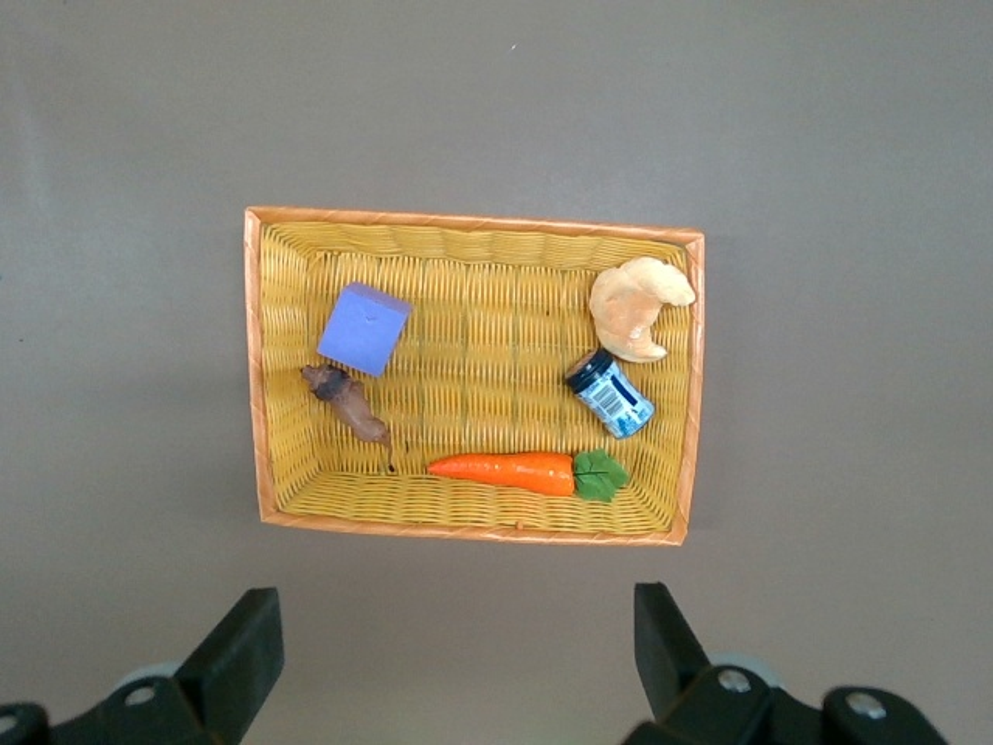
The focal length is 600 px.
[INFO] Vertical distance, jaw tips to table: 42.3 centimetres
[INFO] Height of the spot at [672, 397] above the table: 3.8 centimetres
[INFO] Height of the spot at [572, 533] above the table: 5.6 centimetres
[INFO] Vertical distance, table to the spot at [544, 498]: 2.6 centimetres
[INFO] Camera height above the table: 57.6 centimetres
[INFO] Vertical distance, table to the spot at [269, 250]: 5.8 centimetres
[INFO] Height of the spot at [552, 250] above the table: 3.9 centimetres
